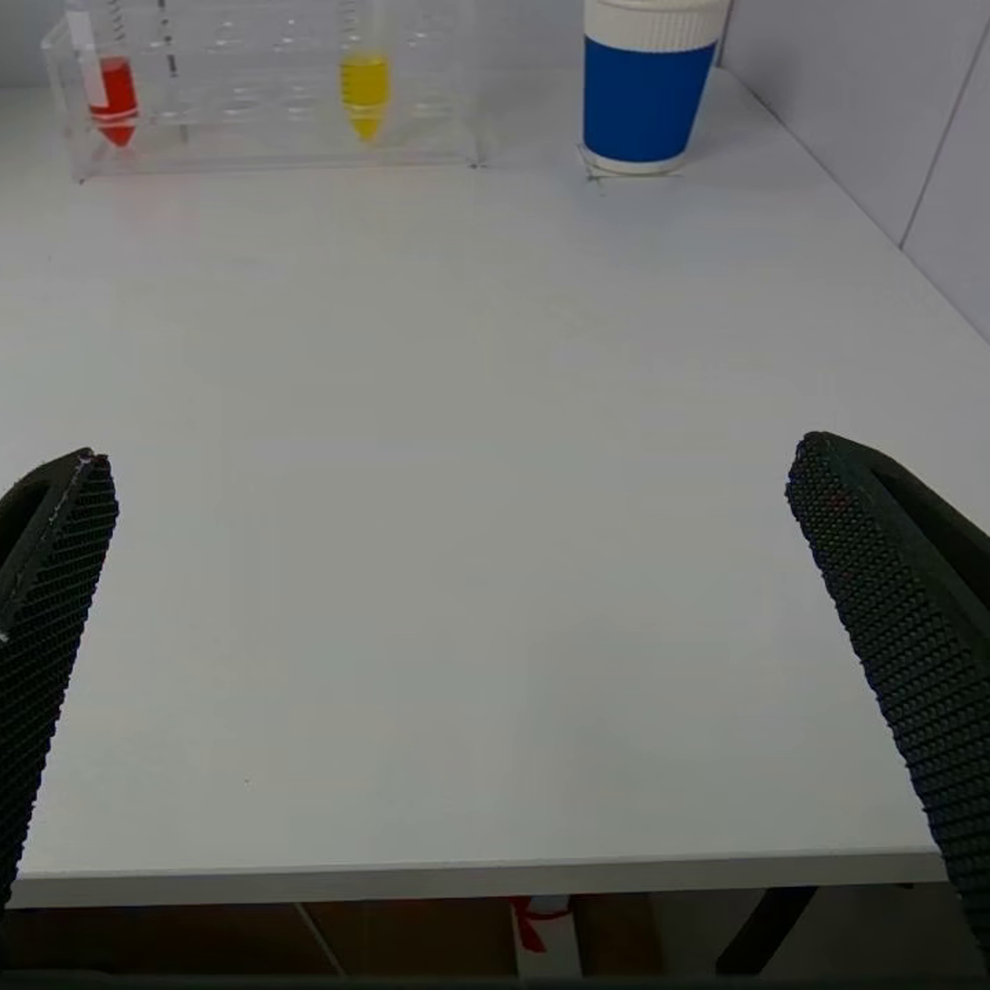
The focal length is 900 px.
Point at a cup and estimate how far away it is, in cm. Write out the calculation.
Pixel: (655, 87)
Edges: (585, 86), (705, 87)
Apparent span = sqrt((705 - 585)**2 + (87 - 86)**2) = 120 px
Real span ~ 6.1 cm
Depth = focal length * real span / apparent span = 900 * 6.1 / 120 = 45.8 cm
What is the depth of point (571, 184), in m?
0.494
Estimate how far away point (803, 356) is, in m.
0.366
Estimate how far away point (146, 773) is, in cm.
23.4
